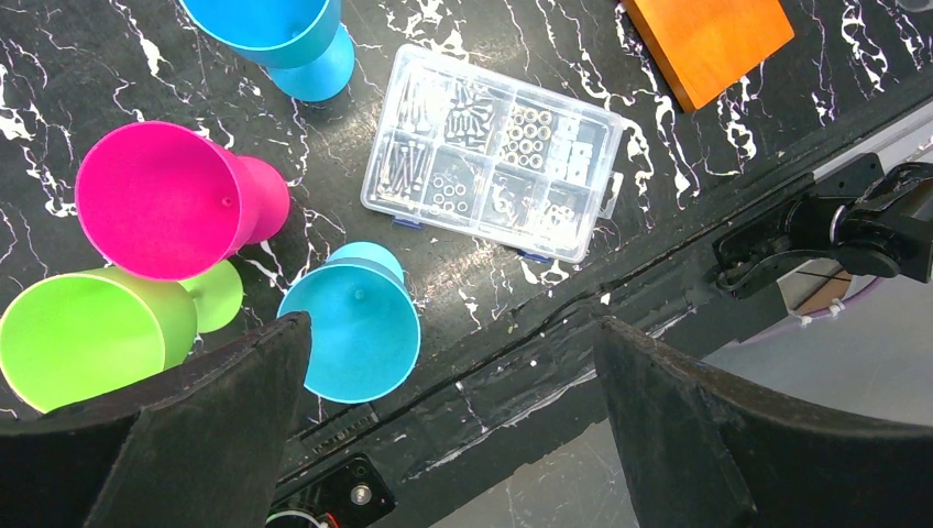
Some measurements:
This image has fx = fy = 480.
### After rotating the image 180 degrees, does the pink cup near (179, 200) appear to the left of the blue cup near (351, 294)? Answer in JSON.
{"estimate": "no"}

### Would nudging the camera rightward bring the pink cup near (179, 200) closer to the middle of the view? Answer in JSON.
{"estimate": "no"}

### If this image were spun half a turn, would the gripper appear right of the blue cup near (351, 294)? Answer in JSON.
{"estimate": "no"}

